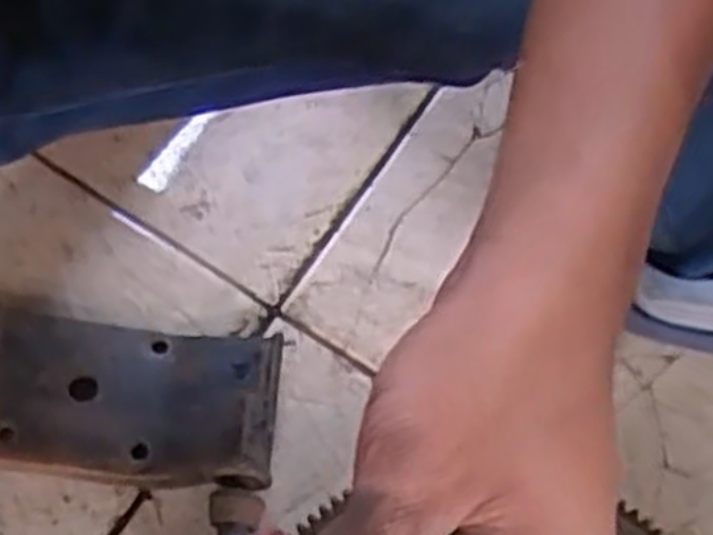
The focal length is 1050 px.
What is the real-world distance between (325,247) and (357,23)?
1.187 ft

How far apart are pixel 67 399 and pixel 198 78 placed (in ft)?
1.018

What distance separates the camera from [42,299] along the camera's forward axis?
733mm

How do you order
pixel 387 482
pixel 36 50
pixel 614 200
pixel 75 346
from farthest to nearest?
pixel 75 346 → pixel 36 50 → pixel 614 200 → pixel 387 482

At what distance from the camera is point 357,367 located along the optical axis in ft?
2.401

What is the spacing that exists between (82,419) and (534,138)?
0.486m

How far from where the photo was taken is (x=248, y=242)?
2.477ft

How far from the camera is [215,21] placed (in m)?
0.432

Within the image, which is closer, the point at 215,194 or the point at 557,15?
the point at 557,15

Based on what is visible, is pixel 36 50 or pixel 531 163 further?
pixel 36 50

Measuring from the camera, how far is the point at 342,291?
0.751 meters

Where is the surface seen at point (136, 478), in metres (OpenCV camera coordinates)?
(-0.144, 0.138, 0.669)

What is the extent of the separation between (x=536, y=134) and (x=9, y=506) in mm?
533

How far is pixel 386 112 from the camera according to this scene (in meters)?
0.802

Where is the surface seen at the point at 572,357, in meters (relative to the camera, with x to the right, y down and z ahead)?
(0.050, 0.021, 0.249)

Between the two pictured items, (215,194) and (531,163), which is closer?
(531,163)

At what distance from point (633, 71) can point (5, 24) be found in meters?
0.306

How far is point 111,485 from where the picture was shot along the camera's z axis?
677mm

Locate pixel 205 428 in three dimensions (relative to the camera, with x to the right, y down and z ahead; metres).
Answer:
(-0.099, 0.105, 0.674)

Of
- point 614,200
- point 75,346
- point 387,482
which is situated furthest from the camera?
point 75,346

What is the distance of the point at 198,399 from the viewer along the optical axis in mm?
688

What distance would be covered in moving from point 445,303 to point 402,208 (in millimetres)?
526

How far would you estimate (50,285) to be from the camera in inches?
29.05
